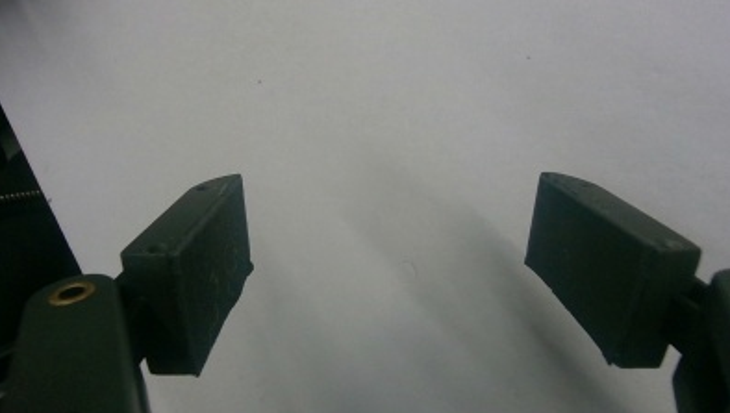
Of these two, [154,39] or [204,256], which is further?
[154,39]

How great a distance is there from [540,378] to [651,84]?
10.2cm

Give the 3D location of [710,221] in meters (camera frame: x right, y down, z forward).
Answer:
(0.099, 0.004, 0.115)

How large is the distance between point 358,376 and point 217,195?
7.5cm

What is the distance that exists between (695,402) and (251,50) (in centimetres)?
19.4

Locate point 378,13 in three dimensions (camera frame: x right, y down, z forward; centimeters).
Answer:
(0.6, -8.4, 17.5)

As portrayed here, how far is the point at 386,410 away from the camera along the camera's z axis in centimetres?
12.0

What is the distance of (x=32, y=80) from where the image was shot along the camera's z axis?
0.228m

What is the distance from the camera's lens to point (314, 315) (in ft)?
0.449

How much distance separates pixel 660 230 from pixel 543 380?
5.9cm

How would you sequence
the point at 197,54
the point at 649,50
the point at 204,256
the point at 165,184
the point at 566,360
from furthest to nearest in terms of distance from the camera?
the point at 197,54 → the point at 165,184 → the point at 649,50 → the point at 566,360 → the point at 204,256

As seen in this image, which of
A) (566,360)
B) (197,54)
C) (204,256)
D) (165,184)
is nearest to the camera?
(204,256)

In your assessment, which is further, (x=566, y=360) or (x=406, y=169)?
(x=406, y=169)

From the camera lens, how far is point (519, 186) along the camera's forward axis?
0.439ft

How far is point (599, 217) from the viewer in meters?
0.081

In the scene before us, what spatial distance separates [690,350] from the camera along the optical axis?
0.223 feet

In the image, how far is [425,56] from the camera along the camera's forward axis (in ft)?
0.531

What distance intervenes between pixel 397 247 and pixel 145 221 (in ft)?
0.354

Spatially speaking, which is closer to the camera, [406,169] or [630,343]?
[630,343]

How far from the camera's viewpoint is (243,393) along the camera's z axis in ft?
0.438

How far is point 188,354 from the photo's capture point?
0.070m

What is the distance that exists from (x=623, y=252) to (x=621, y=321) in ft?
0.043

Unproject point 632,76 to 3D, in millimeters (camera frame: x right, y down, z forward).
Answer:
(91, -44, 136)
